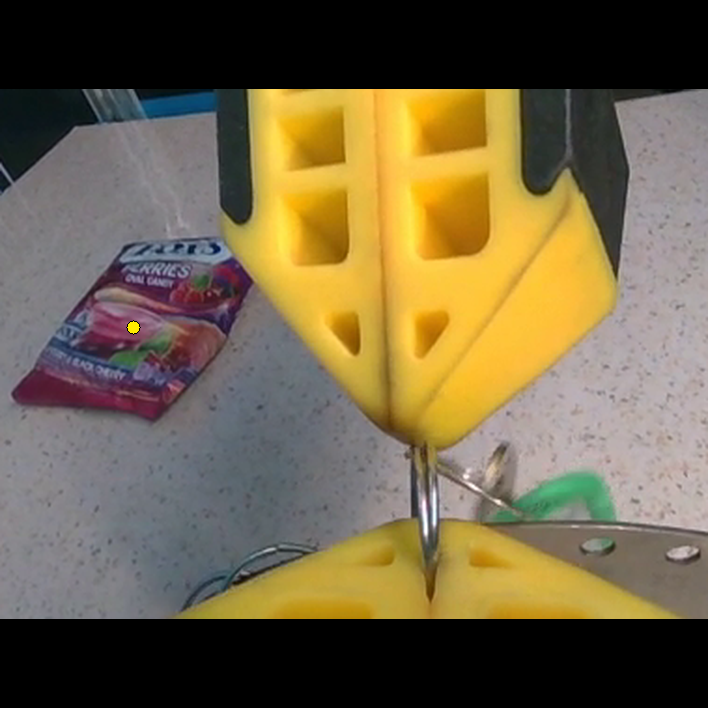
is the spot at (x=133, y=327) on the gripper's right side Nope
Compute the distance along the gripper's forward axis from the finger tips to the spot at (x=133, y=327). ~33.1 centimeters
